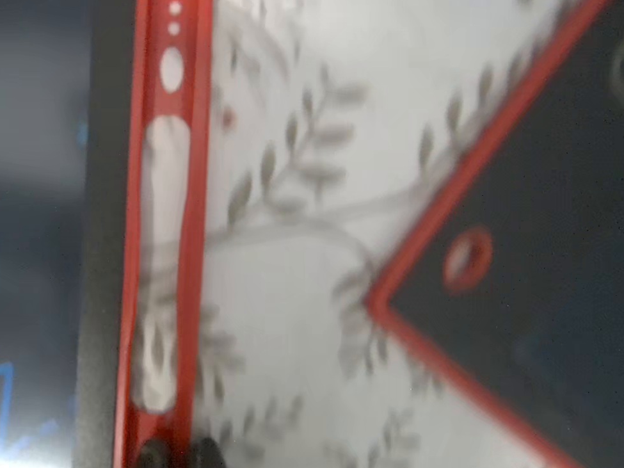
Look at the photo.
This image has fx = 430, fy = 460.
- Estimate the distance from the camera to the spot at (162, 295). Tell me briefly.
- Roughly 0.086 metres from the viewpoint.
- For this image, determine the depth of the spot at (33, 367). Tell me briefly.
- Estimated at 0.079 metres.
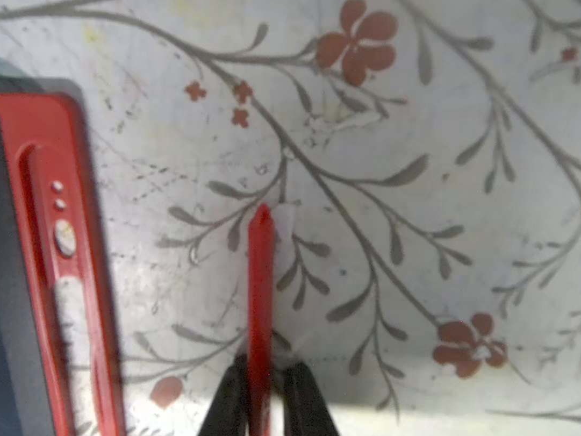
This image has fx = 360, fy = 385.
- Estimate the distance from the camera to the stylus near (259, 287). Tell me briefly.
- Roughly 0.088 metres from the viewpoint.
- For this image, determine the depth of the spot at (115, 40). Tell me briefly.
- Estimated at 0.069 metres.
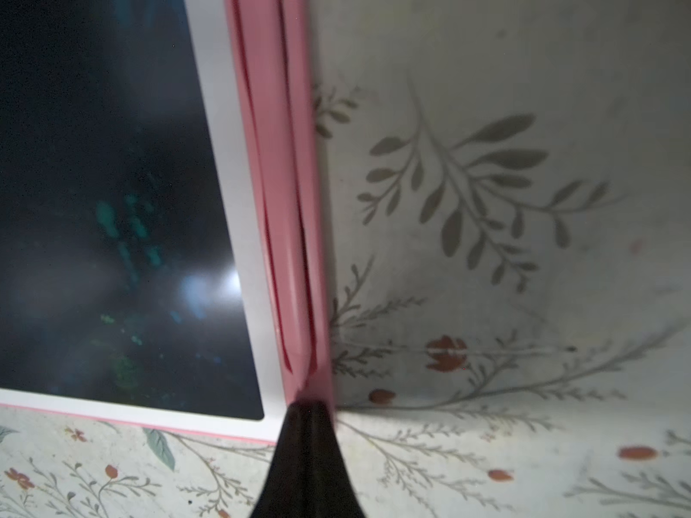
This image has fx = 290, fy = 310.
- Estimate the distance from the camera to the stylus near (291, 214). Tell me briefly.
- Roughly 0.072 metres from the viewpoint.
- For this image, determine the depth of the spot at (469, 394). Tell me briefly.
- Estimated at 0.092 metres.
